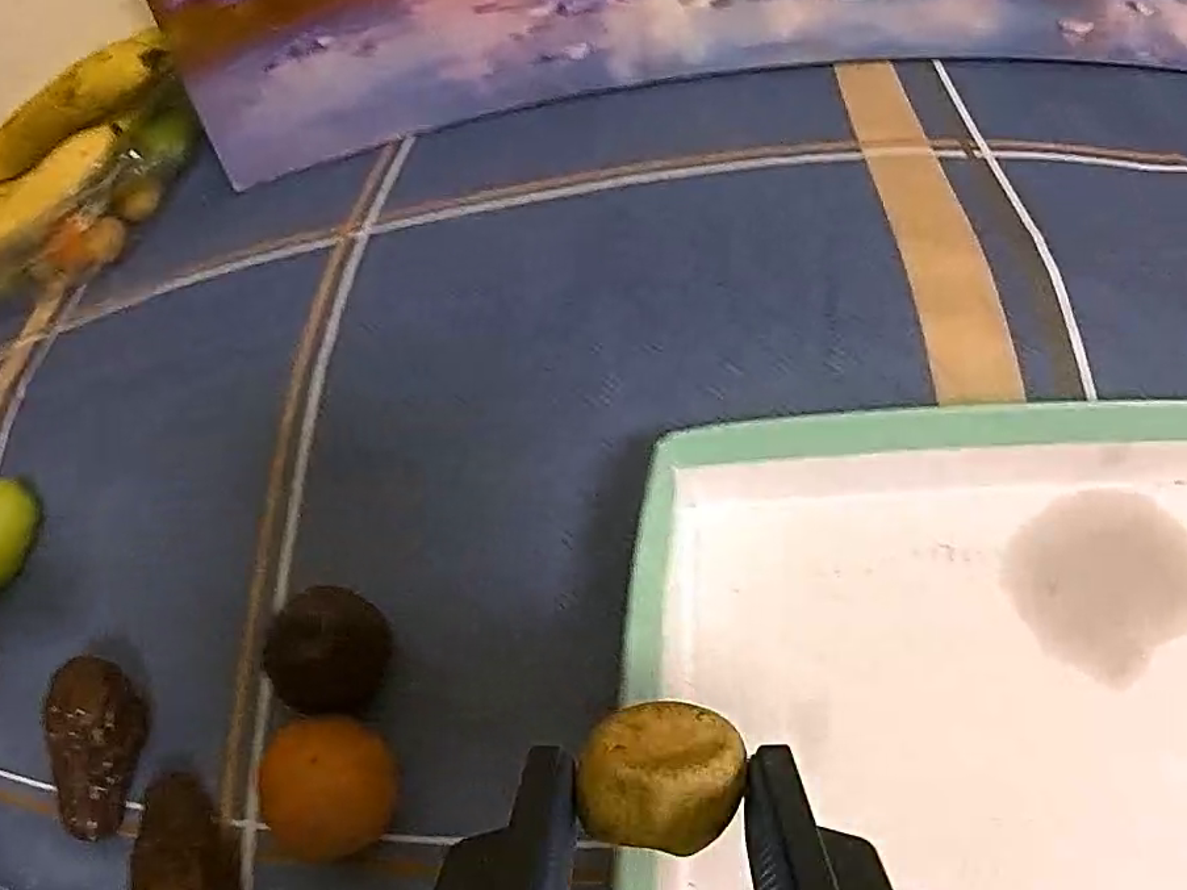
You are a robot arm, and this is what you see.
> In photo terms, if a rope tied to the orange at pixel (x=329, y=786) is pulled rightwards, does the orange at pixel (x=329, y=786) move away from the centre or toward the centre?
Toward the centre
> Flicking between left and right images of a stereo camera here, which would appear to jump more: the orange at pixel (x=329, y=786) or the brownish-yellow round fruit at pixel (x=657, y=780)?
The brownish-yellow round fruit
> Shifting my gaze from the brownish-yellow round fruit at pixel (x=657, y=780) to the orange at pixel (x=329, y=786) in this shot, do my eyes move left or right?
Left
